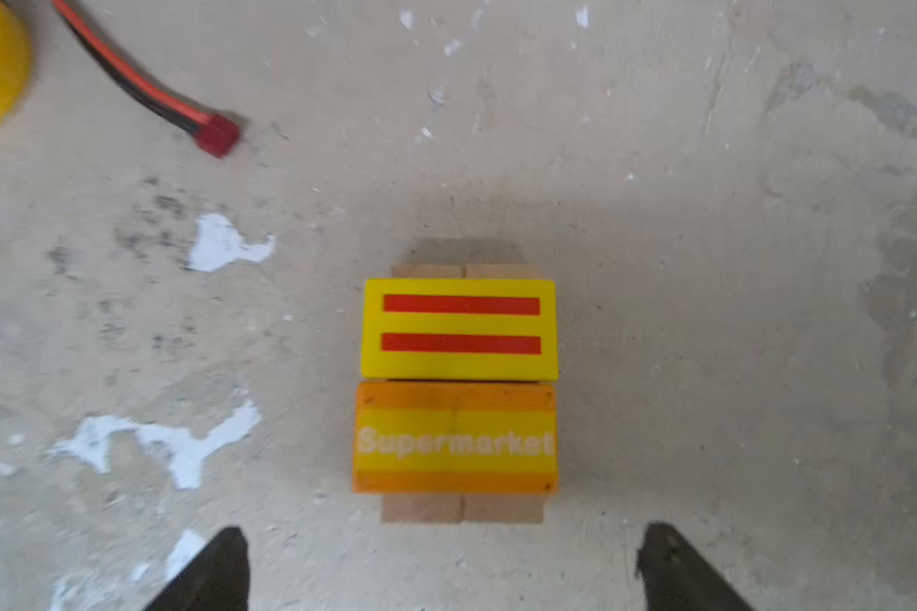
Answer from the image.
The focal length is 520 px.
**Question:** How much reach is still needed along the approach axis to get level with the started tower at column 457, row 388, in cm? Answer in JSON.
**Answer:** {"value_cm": 5.7}

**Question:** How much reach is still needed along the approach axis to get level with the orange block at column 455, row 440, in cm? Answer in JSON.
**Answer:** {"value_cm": 4.8}

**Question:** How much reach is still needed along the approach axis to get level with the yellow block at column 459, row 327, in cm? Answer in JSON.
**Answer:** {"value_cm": 6.7}

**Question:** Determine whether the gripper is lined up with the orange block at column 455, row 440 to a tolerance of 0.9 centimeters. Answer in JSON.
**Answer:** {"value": false}

